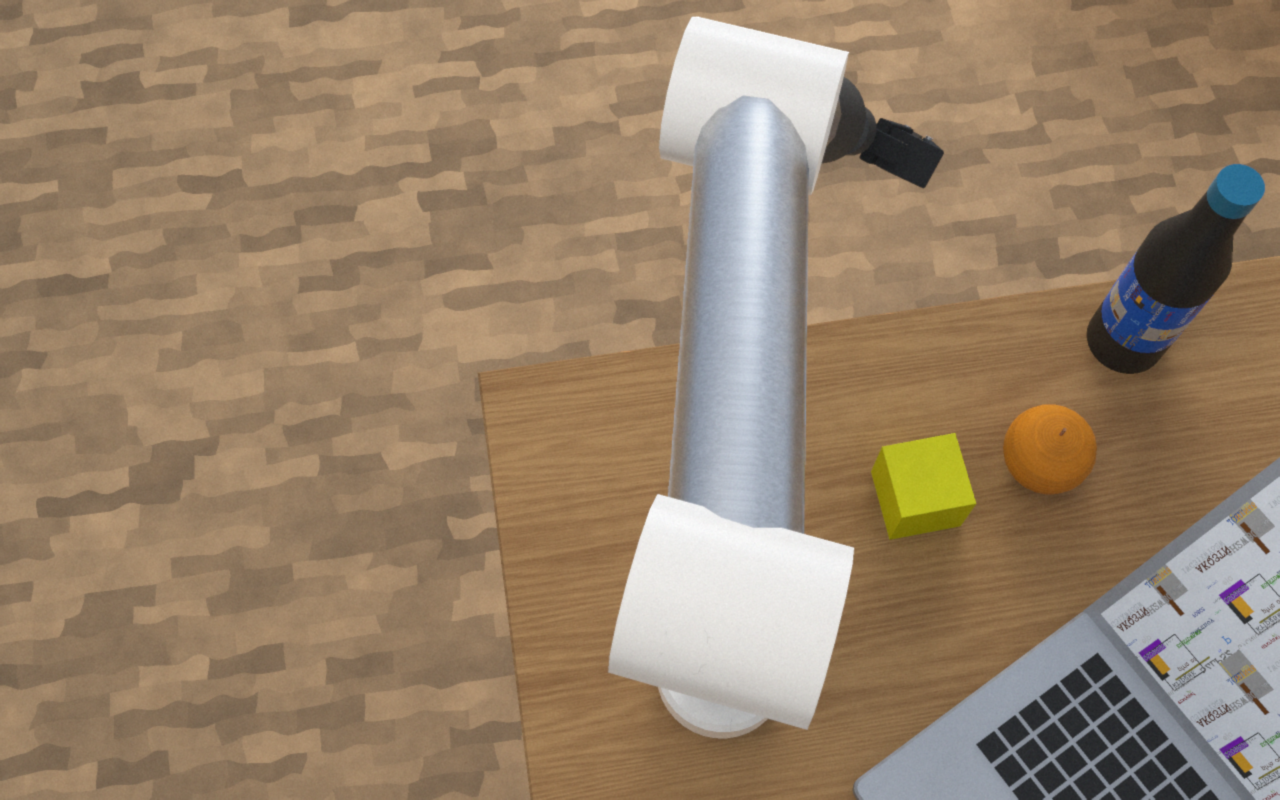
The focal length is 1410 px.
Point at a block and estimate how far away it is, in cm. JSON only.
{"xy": [922, 486], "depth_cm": 99.7}
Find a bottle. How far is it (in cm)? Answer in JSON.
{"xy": [1173, 275], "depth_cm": 95.5}
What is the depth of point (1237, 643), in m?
0.93
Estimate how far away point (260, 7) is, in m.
2.15
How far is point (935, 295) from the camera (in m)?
1.97
